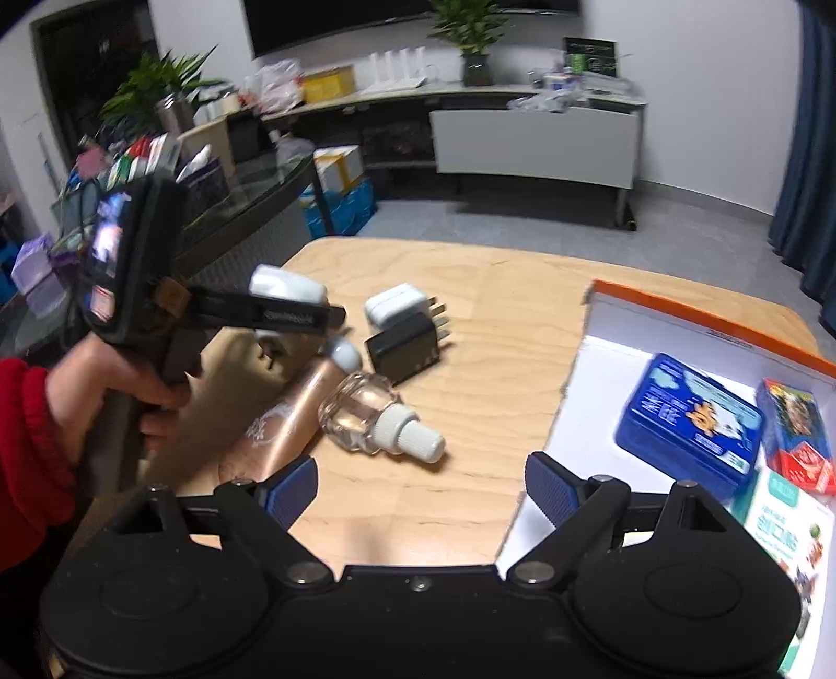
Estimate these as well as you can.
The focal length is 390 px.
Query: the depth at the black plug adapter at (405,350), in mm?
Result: 251mm.
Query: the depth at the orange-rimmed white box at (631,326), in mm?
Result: 245mm.
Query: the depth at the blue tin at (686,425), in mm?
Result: 171mm.
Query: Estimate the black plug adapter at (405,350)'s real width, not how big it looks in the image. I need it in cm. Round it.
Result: 5cm.
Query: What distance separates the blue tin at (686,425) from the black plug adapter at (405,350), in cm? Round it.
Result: 18cm.
